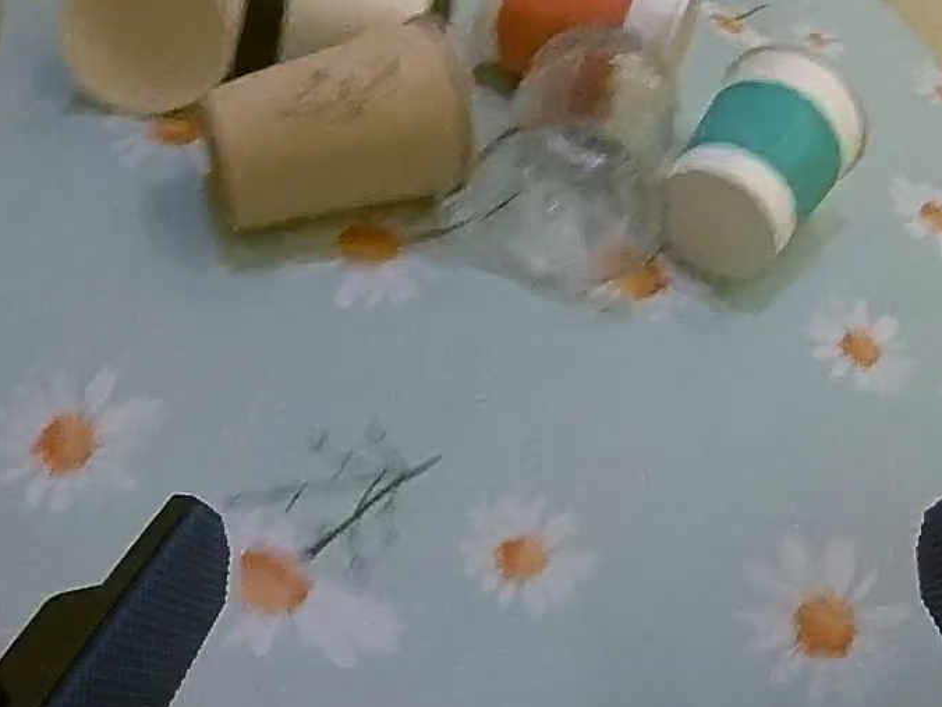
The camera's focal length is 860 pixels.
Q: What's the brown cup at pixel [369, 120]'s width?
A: approx. 56 millimeters
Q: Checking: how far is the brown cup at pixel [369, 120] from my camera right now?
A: approx. 279 millimeters
